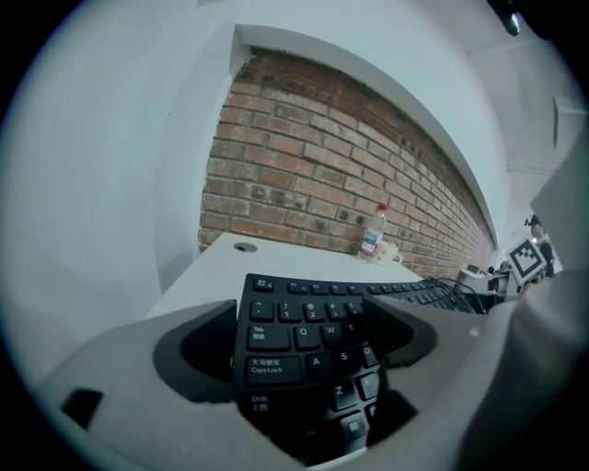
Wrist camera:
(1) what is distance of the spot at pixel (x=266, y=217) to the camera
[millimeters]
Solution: 453 mm or so.
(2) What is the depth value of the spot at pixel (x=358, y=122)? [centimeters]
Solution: Depth: 41.3 cm.
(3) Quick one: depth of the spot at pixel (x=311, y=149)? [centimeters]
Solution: I'd estimate 41.8 cm.
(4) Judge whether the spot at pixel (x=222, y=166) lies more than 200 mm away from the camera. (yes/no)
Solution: Yes
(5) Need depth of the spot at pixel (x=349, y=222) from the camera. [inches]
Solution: 20.3 in.
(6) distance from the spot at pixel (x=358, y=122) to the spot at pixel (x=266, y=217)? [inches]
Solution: I get 19.4 in.
